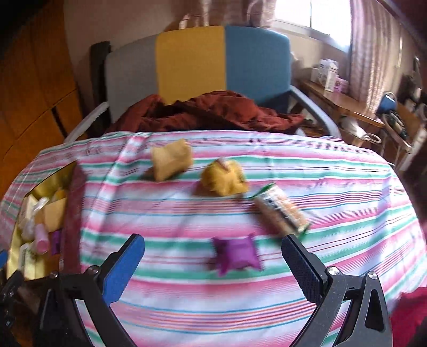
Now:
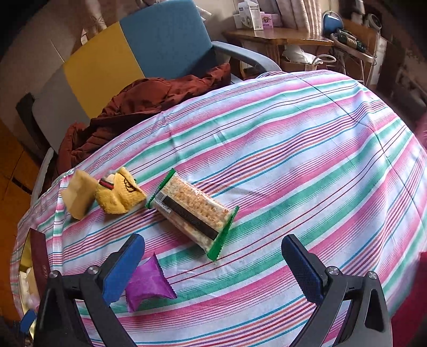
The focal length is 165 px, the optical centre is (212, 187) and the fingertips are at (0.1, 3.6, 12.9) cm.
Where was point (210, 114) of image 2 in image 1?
[295, 154]
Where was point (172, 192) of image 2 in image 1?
[274, 197]
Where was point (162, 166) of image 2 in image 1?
[259, 175]
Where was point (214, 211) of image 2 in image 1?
[301, 219]
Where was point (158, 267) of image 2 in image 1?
[252, 246]
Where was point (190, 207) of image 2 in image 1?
[288, 211]
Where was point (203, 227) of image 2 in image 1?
[294, 226]
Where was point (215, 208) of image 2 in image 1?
[301, 217]
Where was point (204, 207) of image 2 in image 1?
[295, 214]
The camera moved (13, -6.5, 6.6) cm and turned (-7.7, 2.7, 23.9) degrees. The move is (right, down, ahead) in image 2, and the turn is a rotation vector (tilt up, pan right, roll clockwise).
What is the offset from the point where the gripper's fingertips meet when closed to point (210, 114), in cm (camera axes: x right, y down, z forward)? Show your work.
Same point in image 1: (295, 154)
Lens distortion: too large to triangulate
Depth by eye ≈ 27.7 cm
Right of the camera ≈ -0.4 cm
Down from the camera ≈ -13.1 cm
From the fingertips = (right, down, depth) − fingertips = (-0.4, -13.1, 27.7) − (0.1, 3.6, 12.9) = (-0.5, -16.7, 14.8) cm
If I closed now, would that point be between the fingertips? no
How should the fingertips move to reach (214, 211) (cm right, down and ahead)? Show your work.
Same point in image 1: (301, 219)
Lens distortion: too large to triangulate
Depth by eye ≈ 17.2 cm
Right of the camera = (x − centre x) × depth / focal length = (214 − 212) × 17.2 / 165 = 0.2 cm
Down from the camera = (y − centre y) × depth / focal length = (211 − 187) × 17.2 / 165 = 2.5 cm
From the fingertips = (right, down, depth) − fingertips = (0.2, 2.5, 17.2) − (0.1, 3.6, 12.9) = (0.1, -1.1, 4.3) cm
If I closed now, would that point be between the fingertips? no
